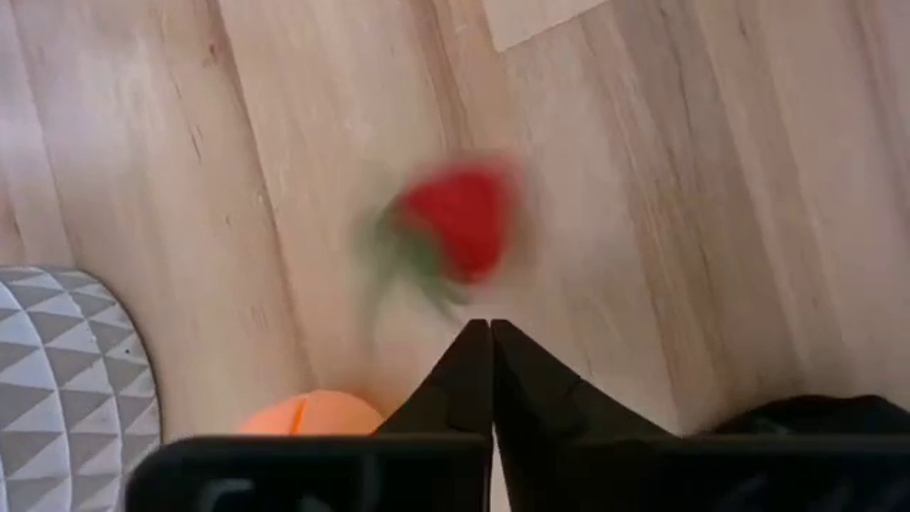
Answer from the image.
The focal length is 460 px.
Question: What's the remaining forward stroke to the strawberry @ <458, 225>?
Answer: Close to 3.3 centimeters.

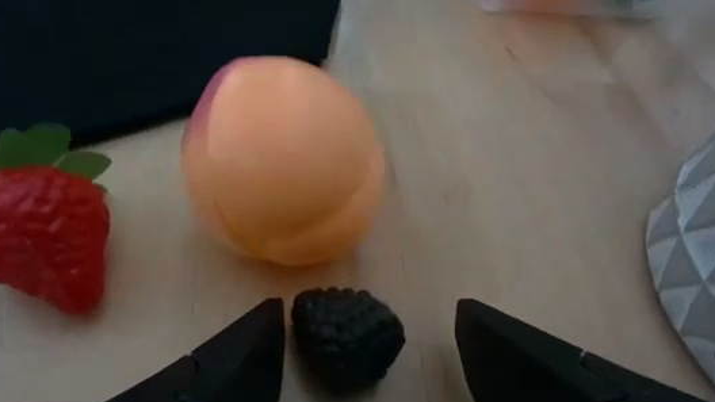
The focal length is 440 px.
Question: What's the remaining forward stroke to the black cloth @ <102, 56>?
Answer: Close to 8.2 centimeters.

